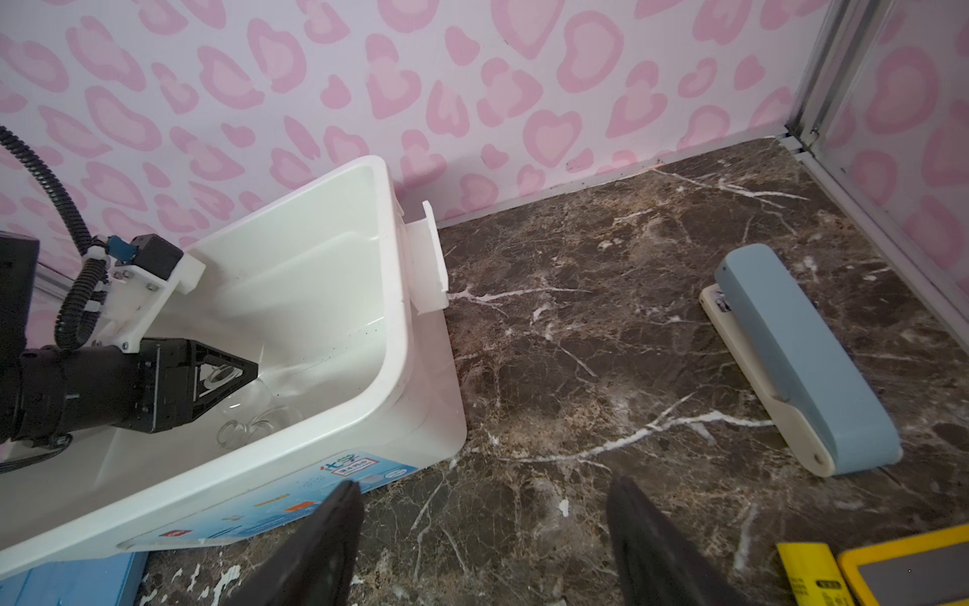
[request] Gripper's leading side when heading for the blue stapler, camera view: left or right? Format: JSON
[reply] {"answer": "right"}
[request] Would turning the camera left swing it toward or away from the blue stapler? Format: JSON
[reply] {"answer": "away from"}
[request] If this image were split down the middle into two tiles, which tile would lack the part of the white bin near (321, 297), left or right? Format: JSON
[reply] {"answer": "right"}
